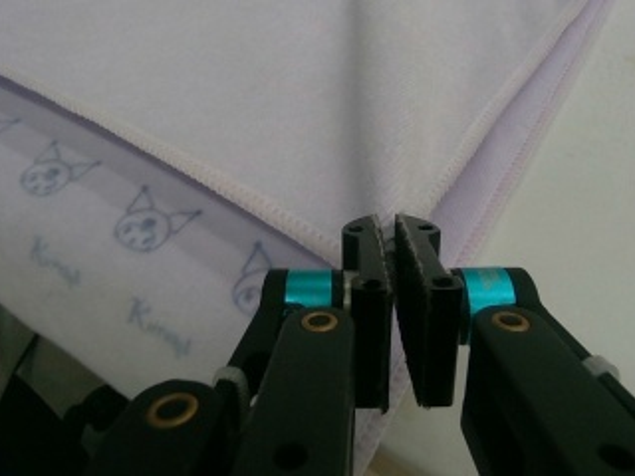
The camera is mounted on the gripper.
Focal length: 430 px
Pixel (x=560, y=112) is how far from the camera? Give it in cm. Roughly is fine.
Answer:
17 centimeters
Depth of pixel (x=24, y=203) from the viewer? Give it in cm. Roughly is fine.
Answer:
16 centimeters
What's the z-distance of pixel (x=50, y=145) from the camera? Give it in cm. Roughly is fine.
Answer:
18 centimeters
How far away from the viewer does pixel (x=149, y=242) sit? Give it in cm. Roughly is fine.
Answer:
14 centimeters
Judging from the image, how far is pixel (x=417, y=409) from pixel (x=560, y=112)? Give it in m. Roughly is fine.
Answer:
0.14 meters
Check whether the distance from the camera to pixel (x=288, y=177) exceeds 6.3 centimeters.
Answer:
yes
